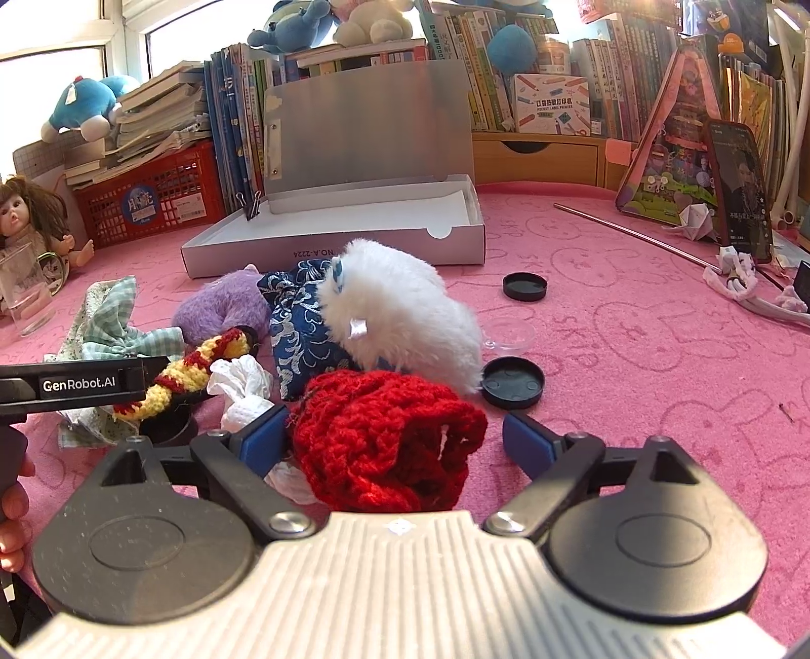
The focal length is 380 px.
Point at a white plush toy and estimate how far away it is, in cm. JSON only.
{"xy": [386, 305], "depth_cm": 15.0}
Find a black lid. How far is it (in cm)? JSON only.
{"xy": [513, 383], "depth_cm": 18.1}
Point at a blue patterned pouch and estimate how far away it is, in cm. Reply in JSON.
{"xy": [305, 351], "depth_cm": 17.5}
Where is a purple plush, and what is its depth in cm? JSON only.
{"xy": [232, 300], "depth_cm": 22.6}
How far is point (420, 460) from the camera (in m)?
0.10
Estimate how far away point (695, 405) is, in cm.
15.0
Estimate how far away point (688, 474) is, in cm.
6.2
